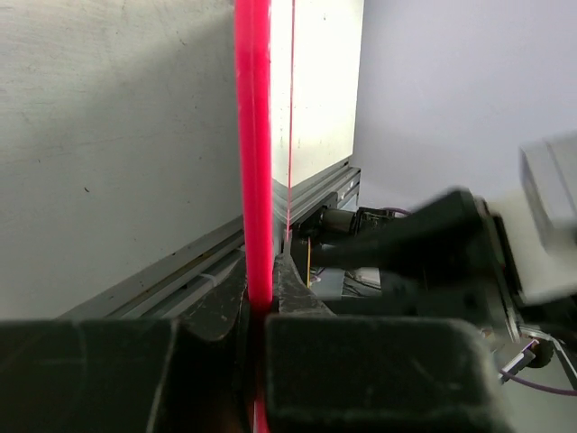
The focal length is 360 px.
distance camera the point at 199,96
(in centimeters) Around 28.0 cm
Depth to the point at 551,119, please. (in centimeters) Around 65.7 cm
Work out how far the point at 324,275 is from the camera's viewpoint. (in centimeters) Around 71.4 cm
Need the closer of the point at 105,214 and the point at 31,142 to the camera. The point at 31,142
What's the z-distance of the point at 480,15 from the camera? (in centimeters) Around 65.1 cm
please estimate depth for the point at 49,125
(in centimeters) Around 17.7 cm
